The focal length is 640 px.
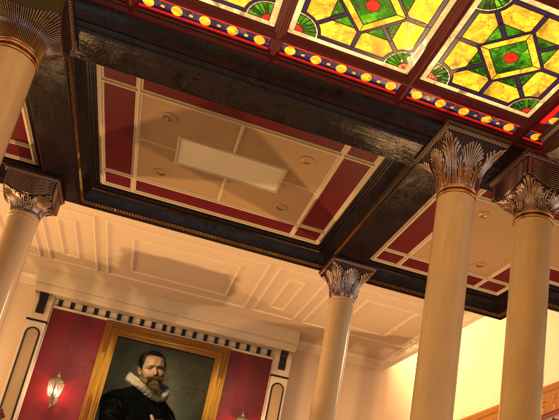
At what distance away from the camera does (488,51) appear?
5.58m

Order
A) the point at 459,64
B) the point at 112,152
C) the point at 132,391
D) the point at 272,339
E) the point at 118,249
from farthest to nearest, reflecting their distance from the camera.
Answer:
1. the point at 272,339
2. the point at 132,391
3. the point at 118,249
4. the point at 112,152
5. the point at 459,64

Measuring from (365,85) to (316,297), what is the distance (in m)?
5.73

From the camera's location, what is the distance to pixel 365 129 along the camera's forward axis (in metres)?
6.28

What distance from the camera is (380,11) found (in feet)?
17.9

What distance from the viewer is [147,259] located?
11143 mm

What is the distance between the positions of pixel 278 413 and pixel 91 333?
406 cm

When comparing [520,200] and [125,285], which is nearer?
[520,200]

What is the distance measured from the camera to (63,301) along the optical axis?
41.4ft

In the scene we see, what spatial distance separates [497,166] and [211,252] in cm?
525

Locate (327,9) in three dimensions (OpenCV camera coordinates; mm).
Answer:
(374, -1587, 5546)

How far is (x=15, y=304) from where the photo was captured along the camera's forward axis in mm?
12578

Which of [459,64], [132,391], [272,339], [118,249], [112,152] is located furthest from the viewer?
[272,339]

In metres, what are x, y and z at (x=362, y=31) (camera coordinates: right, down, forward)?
(0.68, -1.46, 5.67)

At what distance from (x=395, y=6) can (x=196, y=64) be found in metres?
1.79

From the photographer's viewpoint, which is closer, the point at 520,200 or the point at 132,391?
the point at 520,200

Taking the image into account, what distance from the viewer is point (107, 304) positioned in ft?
40.7

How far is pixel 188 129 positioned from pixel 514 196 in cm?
358

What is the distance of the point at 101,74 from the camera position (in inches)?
269

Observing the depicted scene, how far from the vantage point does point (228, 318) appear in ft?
42.1

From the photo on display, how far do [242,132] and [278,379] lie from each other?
23.1 feet

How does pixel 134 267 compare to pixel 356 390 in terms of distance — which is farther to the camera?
pixel 356 390

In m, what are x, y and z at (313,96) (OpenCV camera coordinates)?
(0.30, -1.02, 6.17)
